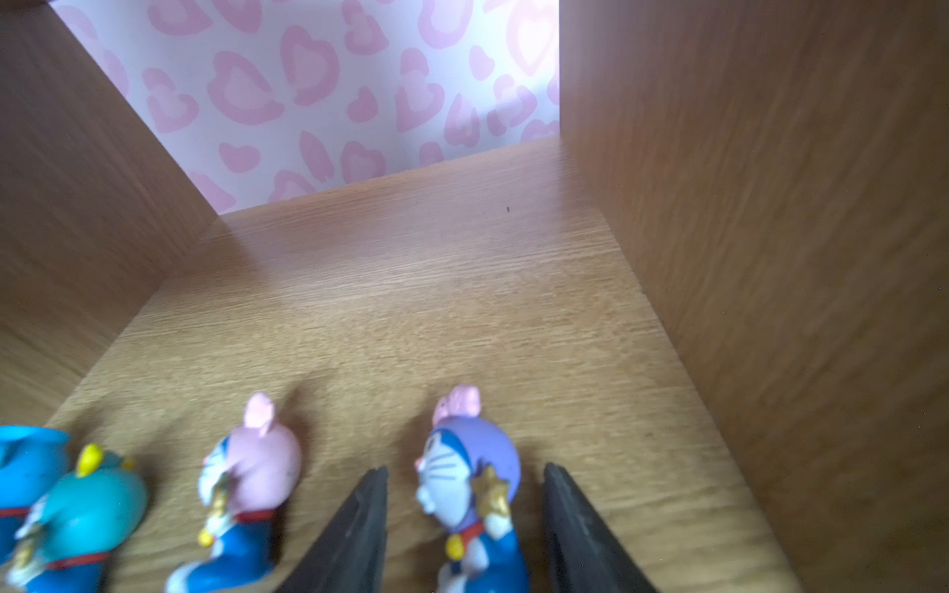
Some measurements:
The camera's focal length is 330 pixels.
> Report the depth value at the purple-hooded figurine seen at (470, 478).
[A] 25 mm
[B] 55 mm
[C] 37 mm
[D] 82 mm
[D]
